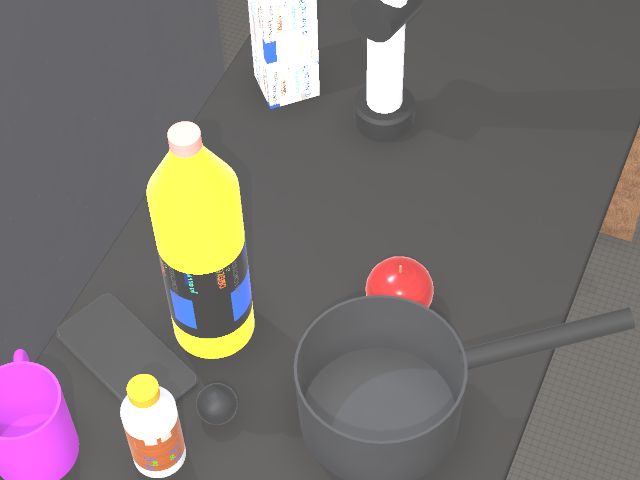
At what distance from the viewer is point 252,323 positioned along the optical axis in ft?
4.55

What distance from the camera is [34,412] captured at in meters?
1.33

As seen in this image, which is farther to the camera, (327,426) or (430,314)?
(430,314)

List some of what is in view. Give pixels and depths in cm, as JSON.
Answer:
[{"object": "pot", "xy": [401, 382], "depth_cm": 135.0}, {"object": "mug", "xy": [28, 412], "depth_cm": 133.2}]

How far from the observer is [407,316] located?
132.2 centimetres

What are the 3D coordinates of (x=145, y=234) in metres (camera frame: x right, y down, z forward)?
(-0.201, -0.006, 1.482)

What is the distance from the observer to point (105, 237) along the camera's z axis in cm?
220.2

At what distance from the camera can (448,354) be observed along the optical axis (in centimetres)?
131.1

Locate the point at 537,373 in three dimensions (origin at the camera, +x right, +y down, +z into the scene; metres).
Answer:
(0.230, 0.141, 1.357)

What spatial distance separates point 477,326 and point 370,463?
9.11 inches

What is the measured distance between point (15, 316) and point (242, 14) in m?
1.00

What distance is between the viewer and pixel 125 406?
1224 mm

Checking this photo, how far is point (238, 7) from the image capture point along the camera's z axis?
274.4 centimetres

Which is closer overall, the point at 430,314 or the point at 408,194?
the point at 430,314

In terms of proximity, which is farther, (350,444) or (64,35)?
(64,35)

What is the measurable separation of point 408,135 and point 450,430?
0.44 meters

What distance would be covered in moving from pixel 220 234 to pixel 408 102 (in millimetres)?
421

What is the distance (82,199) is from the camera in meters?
2.07
